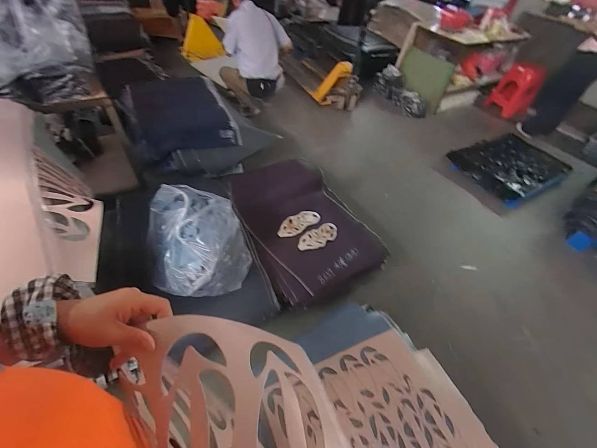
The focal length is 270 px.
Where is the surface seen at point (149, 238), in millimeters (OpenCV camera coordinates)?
(-562, 54, 1038)

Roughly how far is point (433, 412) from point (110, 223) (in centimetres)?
163.6

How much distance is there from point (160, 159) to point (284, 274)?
1.035m

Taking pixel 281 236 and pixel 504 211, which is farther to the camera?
pixel 504 211

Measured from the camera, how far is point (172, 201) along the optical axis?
3.517ft

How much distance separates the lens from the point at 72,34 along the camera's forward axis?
1.163 m

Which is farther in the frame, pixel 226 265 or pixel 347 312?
pixel 347 312

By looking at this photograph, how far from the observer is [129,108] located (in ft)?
6.198

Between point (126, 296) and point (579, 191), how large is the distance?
268.8 centimetres

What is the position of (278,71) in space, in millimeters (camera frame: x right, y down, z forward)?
(-180, -1387, 2493)

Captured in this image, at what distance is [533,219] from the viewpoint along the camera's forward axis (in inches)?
77.69

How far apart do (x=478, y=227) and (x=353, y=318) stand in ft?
5.176

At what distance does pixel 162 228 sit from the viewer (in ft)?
3.254

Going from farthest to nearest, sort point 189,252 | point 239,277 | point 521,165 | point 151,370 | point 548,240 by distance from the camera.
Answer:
point 521,165
point 548,240
point 239,277
point 189,252
point 151,370

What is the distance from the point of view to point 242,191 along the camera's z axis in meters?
1.726

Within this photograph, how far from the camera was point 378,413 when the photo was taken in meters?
0.882

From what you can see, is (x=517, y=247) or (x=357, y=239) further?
(x=517, y=247)

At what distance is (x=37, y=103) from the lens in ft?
3.869

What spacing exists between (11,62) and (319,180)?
1401 millimetres

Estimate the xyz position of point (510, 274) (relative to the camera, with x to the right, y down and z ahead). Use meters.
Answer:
(1.669, 0.399, 2.157)

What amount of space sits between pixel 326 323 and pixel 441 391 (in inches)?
19.14

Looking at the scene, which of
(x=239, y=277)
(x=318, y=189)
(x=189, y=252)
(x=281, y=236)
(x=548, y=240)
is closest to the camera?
(x=189, y=252)

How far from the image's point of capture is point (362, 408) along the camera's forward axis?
0.893m
